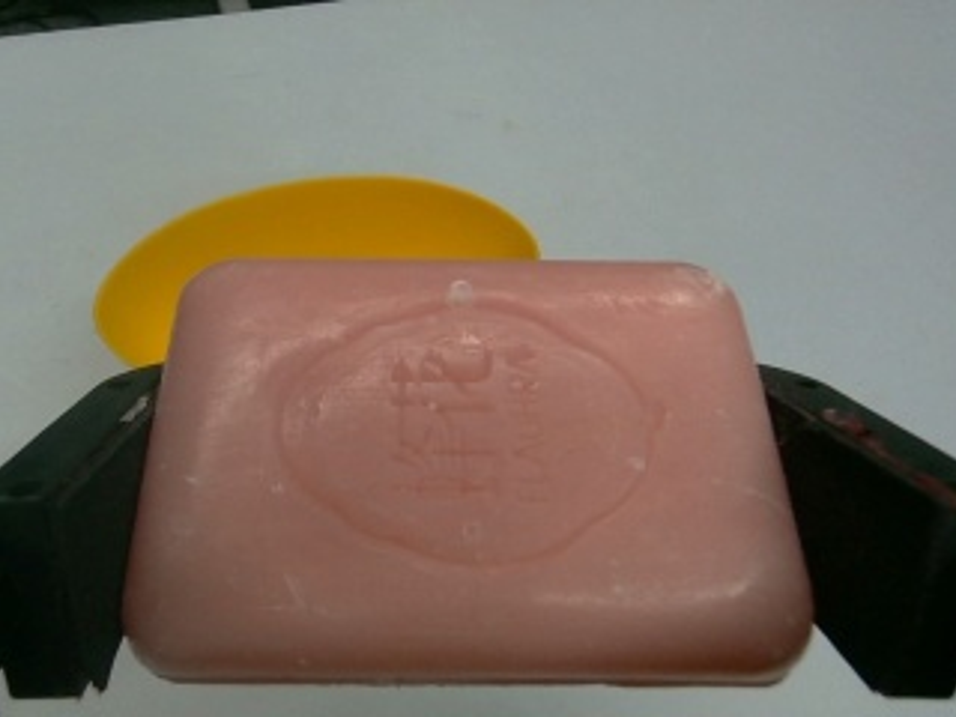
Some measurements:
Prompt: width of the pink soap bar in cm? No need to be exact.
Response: About 5 centimetres.

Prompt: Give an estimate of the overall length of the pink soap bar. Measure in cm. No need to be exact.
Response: I'd guess 7 centimetres.

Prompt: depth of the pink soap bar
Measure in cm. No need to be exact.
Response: That's 7 centimetres.

